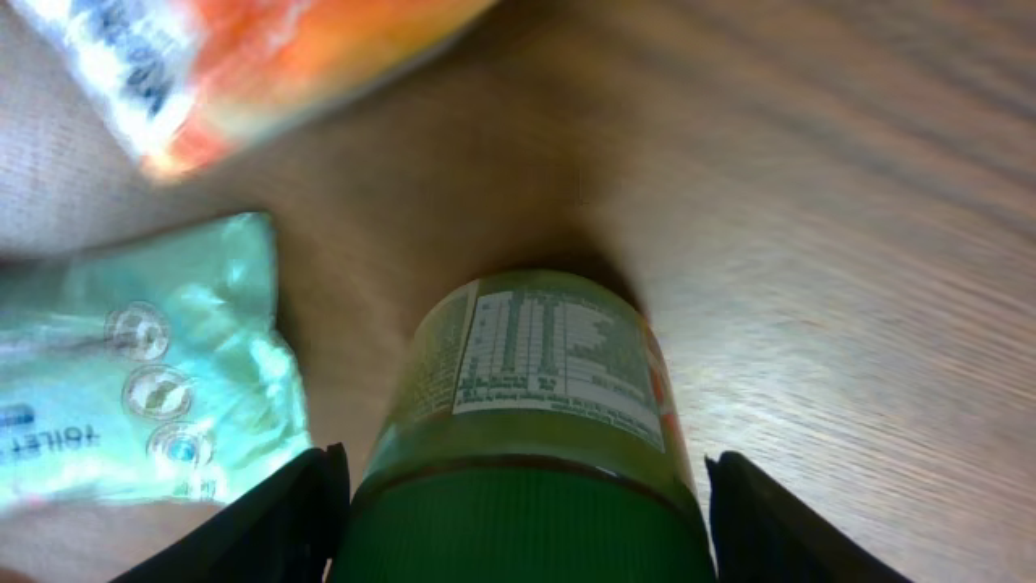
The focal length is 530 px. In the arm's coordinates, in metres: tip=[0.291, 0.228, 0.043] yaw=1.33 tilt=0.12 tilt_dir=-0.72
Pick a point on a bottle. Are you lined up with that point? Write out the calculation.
Bottle: pixel (534, 404)
Going straight down, the gripper lands at: (524, 322)
Offset right in the picture: about 0.004 m
Offset up in the picture: about 0.021 m, ignoring height (the point only appears below the landing spot because of the viewpoint)
Picture right, in the arm's axes = (cos(yaw), sin(yaw)) = (cos(1.33), sin(1.33)) = (0.238, 0.971)
Picture up, in the arm's axes = (-sin(yaw), cos(yaw)) = (-0.971, 0.238)
Move = offset right * picture right + offset up * picture up = 0.004 * (0.238, 0.971) + 0.021 * (-0.971, 0.238) = (-0.019, 0.009) m
Target = tip + move = (0.291, 0.228) + (-0.019, 0.009) = (0.272, 0.237) m
Length of the move = sqrt((-0.019)^2 + 0.009^2) = 0.021 m
Lined up (within 0.02 m)? 0.021 >= 0.02, so no
